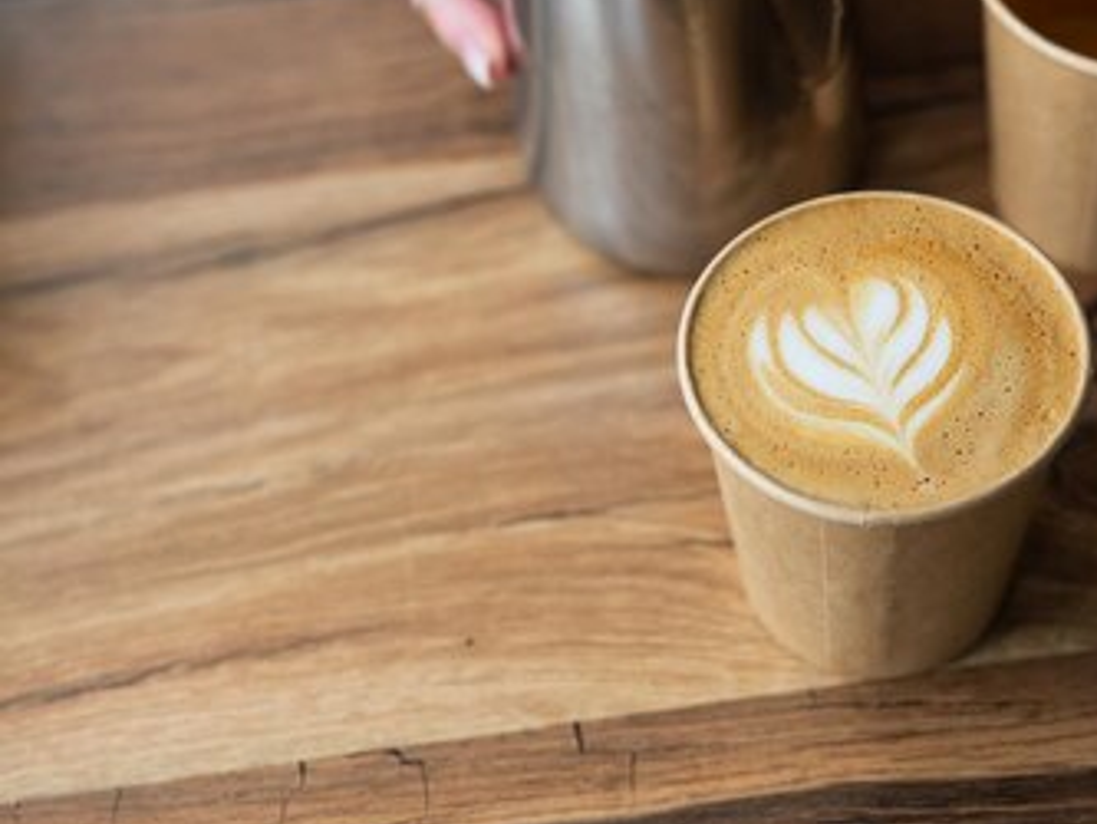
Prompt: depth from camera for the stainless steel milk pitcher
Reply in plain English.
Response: Its depth is about 63.9 cm.

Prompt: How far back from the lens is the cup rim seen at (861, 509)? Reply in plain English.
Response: Depth: 58.9 cm.

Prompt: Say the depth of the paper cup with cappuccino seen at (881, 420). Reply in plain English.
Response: 60.1 cm, roughly.

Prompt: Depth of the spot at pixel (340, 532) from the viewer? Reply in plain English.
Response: The depth is 67.1 cm.

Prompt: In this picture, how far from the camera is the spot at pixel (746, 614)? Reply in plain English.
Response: The spot at pixel (746, 614) sits about 65.5 cm away.

